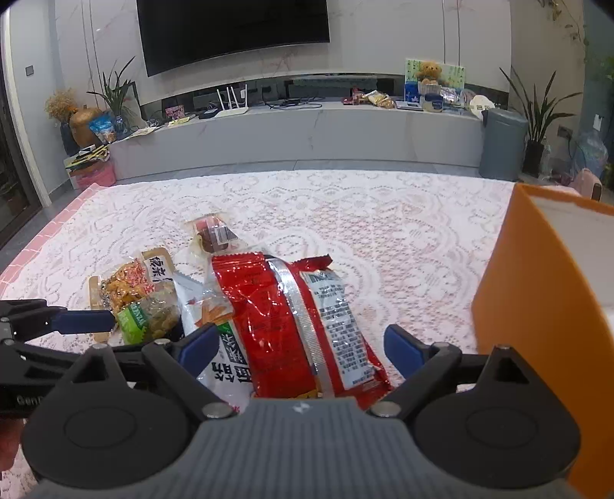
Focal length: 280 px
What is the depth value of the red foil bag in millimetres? 155mm
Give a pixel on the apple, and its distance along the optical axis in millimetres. apple not visible
